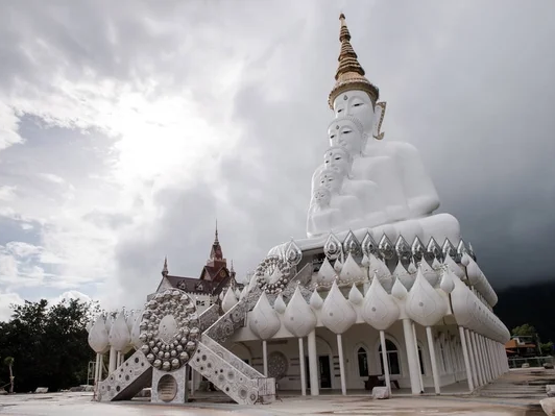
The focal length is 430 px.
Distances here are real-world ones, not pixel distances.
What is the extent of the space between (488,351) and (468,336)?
10408 millimetres

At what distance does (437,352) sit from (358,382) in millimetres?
4133

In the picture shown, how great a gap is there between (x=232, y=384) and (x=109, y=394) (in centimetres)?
593

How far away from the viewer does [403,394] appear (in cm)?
1669

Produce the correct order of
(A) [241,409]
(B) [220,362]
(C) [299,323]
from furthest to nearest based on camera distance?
(C) [299,323]
(B) [220,362]
(A) [241,409]

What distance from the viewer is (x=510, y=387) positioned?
18752 millimetres

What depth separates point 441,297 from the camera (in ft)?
55.9

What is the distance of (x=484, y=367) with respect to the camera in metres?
23.4

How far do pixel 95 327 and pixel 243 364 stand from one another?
10.3m

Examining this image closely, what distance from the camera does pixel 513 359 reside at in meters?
54.0

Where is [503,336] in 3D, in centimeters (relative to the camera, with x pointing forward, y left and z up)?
(3112, -1599, -909)

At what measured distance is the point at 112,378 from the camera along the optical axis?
57.2 ft

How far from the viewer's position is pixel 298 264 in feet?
94.7

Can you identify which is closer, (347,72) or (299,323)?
(299,323)

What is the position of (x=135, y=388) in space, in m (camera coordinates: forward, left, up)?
(17.63, 5.82, -7.38)

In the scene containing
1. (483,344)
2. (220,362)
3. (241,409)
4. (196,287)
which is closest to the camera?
(241,409)

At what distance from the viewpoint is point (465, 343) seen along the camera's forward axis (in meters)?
17.8

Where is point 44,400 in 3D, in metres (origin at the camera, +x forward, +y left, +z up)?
(19.23, 10.44, -8.64)

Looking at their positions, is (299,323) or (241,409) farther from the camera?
(299,323)

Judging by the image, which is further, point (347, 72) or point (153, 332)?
point (347, 72)

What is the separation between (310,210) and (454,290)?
16.6 meters

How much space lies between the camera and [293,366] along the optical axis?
22538mm

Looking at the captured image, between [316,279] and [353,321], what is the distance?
665cm
